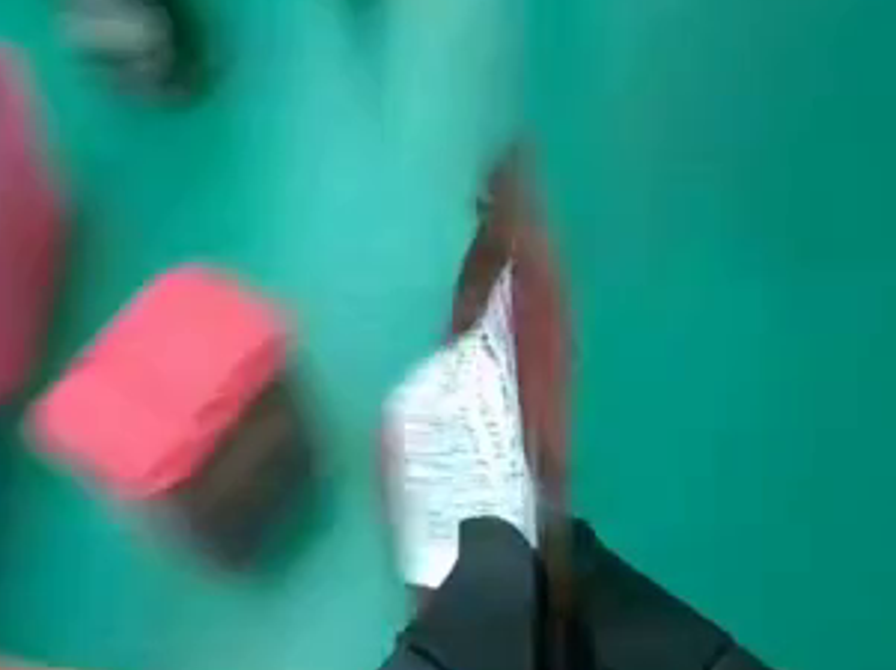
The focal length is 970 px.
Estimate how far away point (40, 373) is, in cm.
38.8
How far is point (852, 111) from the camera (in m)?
0.43
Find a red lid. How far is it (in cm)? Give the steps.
Position in the image: (135, 412)
Edge pixels: (87, 470), (248, 289)
Apparent size = √((248 − 87)² + (470 − 289)²) = 242 px
Real size ≈ 6.9 cm
Distance = focal length × real size ÷ apparent size = 970 × 6.9 ÷ 242 = 27.7 cm
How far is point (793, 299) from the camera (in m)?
0.39
